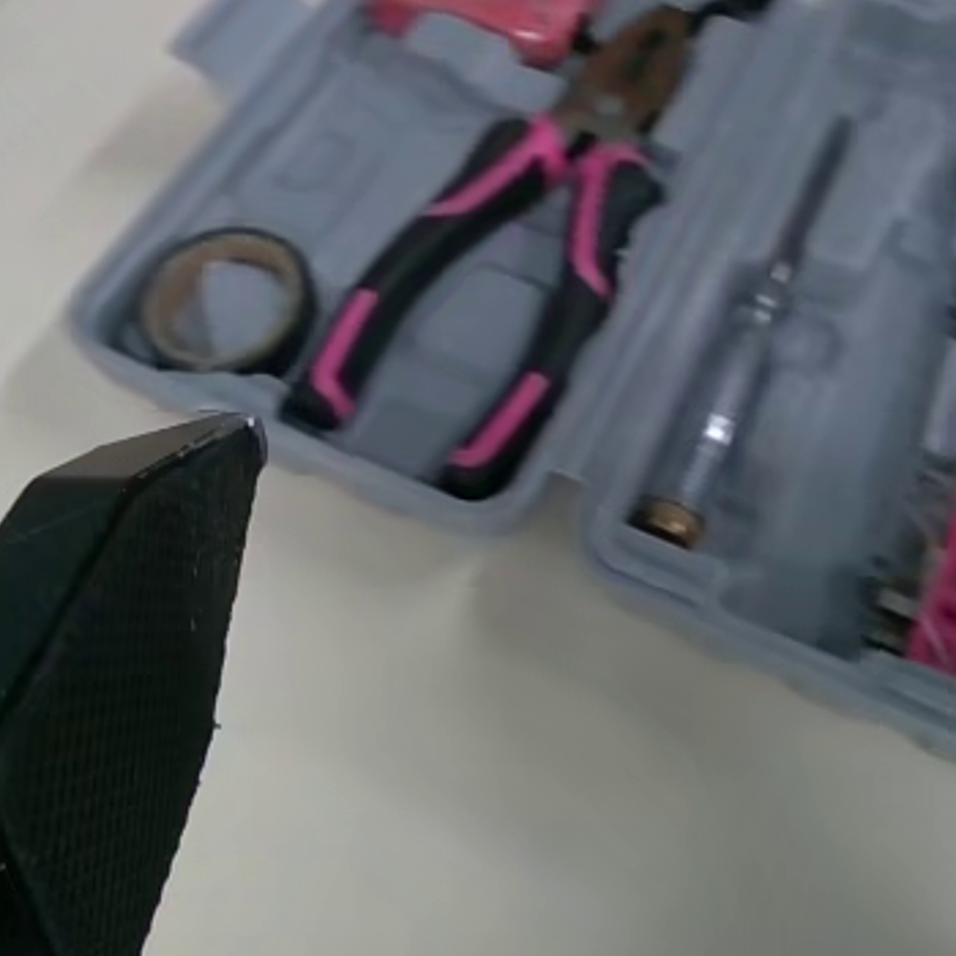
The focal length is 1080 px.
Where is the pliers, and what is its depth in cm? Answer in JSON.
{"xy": [580, 143], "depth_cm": 27.4}
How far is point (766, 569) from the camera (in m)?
0.218
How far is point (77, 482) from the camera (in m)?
0.074
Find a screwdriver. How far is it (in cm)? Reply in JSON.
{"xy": [673, 517], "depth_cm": 21.9}
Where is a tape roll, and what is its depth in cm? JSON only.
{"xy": [176, 285], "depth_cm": 26.1}
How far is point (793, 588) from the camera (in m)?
0.216
